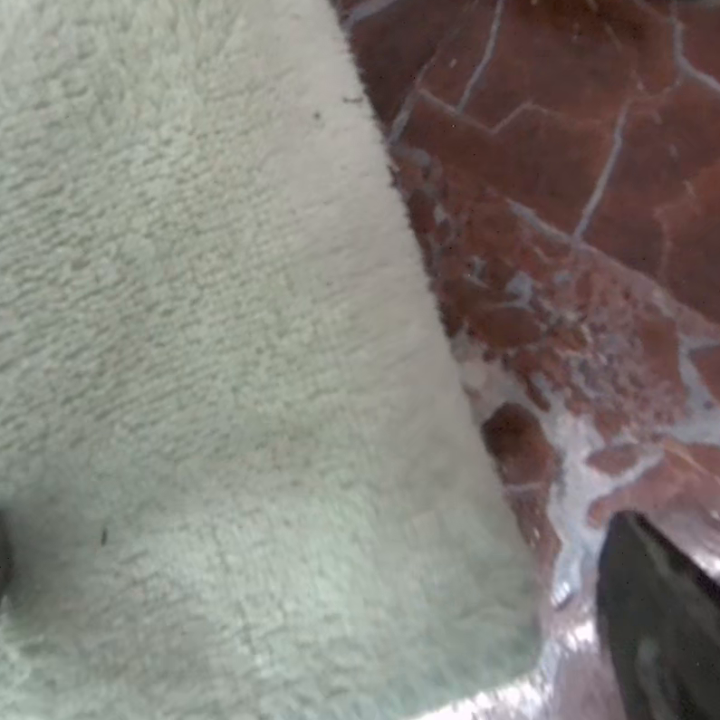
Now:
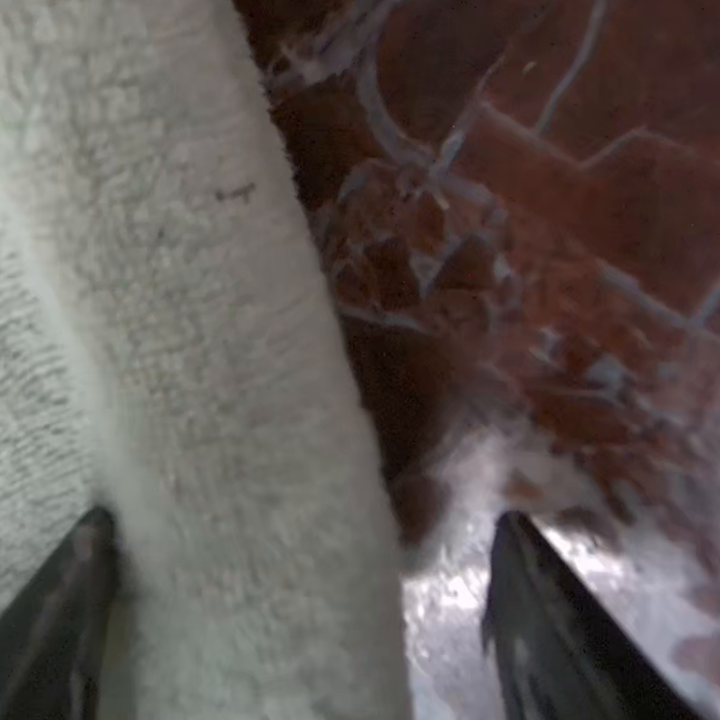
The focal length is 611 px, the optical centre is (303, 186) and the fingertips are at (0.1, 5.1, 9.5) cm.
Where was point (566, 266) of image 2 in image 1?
[486, 207]
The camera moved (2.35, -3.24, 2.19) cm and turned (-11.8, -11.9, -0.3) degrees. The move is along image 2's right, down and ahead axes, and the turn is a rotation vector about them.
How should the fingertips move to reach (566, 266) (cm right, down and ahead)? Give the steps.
In image 1: (486, 207)
Lens distortion: small
With the camera's turn undone = (486, 207) rotated by (11.8, 11.9, 0.3) degrees = (640, 77)
Parallax in y = 77 − 266 = -189 px
Pixels from centre = 77 − 186 = -109 px
Depth = (focal length × move down − pixels from centre × move ahead) / parallax = (611 × (-3.24) − (-109) × 2.19) / (-189) = (-1979.64 − (-238.71)) / (-189) = -1740.93 / (-189) = 9.2 cm
Right of the camera = (x − centre x) × depth / focal length = (566 − 303) × 9.2 / 611 = 4.0 cm
Down from the camera = (y − centre y) × depth / focal length = (266 − 186) × 9.2 / 611 = 1.2 cm
Offset = (right, down, depth) − fingertips = (4.0, 1.2, 9.2) − (0.1, 5.1, 9.5) = (3.9, -3.9, -0.3) cm
Between the fingers? no
